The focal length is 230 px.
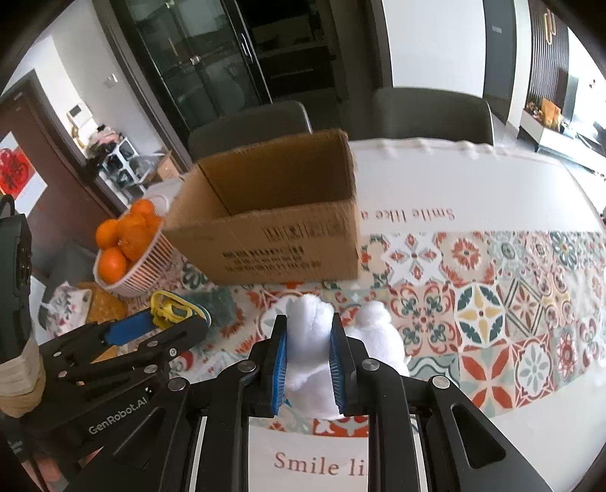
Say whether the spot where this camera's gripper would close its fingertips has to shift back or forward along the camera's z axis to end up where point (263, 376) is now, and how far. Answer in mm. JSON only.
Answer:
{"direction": "back", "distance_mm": 52}

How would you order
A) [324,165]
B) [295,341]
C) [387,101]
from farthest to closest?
[387,101], [324,165], [295,341]

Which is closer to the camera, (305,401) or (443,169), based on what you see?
(305,401)

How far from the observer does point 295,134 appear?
53.0cm

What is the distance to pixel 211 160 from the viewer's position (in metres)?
0.317

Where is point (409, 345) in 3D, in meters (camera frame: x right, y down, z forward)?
(0.129, 0.107, 0.260)

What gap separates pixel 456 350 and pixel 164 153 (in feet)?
6.353

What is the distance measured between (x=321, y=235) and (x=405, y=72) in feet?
4.196

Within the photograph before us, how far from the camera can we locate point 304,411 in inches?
4.63

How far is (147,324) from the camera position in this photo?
155 mm

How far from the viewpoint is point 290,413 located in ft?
0.809

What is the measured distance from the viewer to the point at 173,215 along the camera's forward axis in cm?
26.9

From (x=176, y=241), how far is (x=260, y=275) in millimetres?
126

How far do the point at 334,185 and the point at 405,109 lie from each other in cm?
36.5

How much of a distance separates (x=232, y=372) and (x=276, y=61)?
3.344m

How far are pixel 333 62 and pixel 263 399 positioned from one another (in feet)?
5.316

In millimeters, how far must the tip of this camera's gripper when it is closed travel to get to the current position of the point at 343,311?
185

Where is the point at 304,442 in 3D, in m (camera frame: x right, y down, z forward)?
(-0.002, 0.222, 0.222)

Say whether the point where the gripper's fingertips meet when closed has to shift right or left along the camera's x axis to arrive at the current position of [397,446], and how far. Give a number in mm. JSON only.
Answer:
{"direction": "right", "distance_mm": 23}

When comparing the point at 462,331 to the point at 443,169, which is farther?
the point at 443,169

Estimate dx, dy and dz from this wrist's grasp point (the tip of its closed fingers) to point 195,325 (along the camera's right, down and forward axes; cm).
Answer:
(-7.4, 0.6, 0.8)

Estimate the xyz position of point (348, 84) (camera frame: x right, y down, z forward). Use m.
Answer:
(0.272, -1.137, 1.175)

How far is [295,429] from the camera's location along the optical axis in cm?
23.4

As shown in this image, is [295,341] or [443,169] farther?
[443,169]

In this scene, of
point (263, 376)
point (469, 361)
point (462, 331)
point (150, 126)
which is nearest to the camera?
point (263, 376)

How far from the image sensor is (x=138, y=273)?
1.177ft

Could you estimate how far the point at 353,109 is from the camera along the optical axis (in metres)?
1.340
